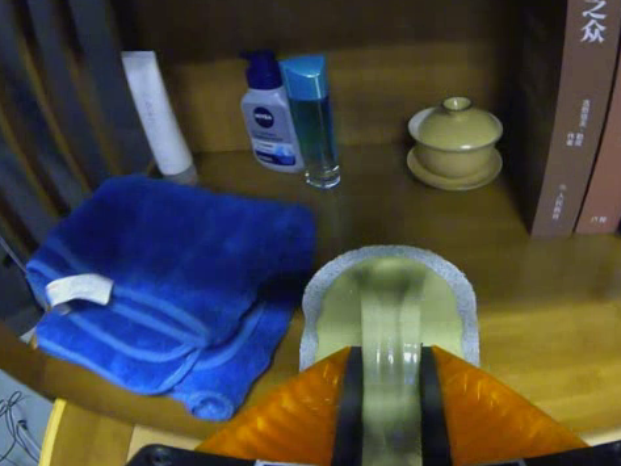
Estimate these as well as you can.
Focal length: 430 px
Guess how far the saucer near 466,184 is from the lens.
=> 13.9 inches
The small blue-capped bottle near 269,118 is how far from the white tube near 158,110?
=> 4.3 inches
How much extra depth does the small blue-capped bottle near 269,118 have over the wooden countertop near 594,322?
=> 5.7 inches
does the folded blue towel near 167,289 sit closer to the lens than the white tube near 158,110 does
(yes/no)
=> Yes
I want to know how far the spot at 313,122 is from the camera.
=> 13.8 inches
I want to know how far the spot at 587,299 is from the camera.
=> 9.9 inches
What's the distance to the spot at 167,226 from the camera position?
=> 11.5 inches
